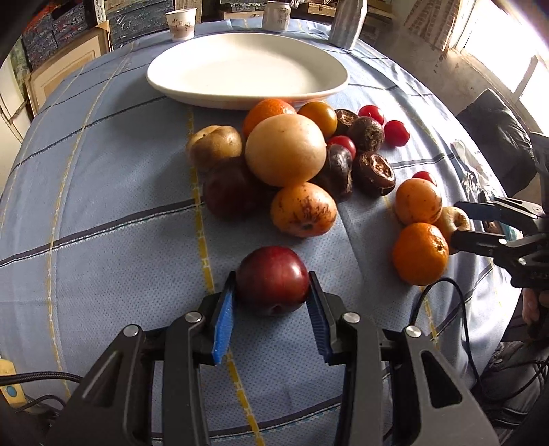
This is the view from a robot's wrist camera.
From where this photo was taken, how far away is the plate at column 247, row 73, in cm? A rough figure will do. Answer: Roughly 22 centimetres
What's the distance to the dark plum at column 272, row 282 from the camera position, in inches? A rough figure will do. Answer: Roughly 4 inches
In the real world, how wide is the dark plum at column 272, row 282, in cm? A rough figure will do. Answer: Roughly 4 centimetres
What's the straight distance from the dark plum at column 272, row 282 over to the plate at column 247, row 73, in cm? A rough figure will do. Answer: Roughly 26 centimetres
